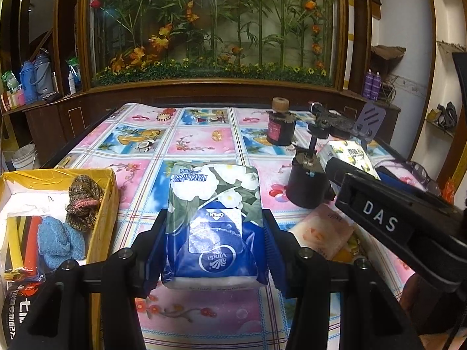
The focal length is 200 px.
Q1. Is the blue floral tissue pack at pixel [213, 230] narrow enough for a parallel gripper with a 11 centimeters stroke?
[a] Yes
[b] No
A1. [a] Yes

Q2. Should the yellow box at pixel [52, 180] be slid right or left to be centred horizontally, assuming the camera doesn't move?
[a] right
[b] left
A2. [a] right

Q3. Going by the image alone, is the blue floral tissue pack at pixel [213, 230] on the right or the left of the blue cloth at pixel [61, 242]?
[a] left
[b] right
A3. [b] right

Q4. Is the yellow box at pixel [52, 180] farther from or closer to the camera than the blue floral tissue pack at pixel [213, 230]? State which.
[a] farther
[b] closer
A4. [a] farther

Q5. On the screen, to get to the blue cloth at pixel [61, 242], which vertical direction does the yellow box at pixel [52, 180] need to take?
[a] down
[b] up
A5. [a] down

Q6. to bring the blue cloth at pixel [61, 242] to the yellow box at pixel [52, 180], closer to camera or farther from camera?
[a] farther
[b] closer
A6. [a] farther

